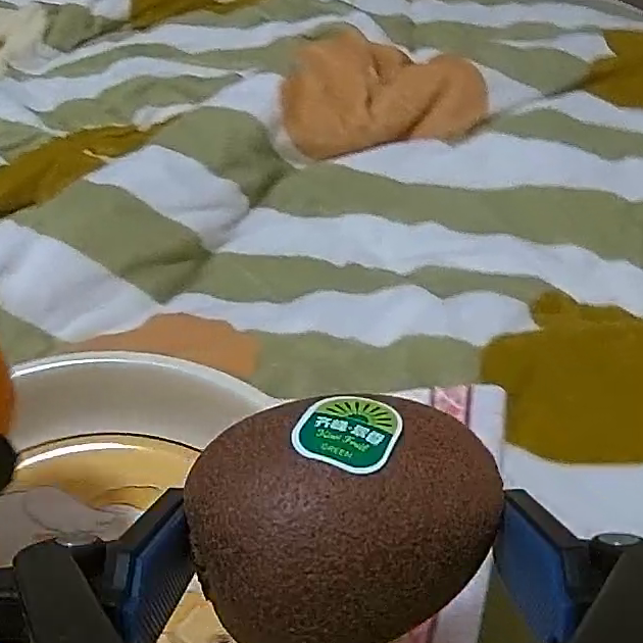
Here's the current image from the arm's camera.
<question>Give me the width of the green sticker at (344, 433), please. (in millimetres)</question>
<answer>17mm</answer>
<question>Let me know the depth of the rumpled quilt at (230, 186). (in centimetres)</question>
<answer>68.6cm</answer>
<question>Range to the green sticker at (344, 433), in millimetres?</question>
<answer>125mm</answer>
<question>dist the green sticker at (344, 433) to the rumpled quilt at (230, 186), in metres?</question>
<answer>0.588m</answer>
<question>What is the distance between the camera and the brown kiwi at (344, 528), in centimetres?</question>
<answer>11.4cm</answer>
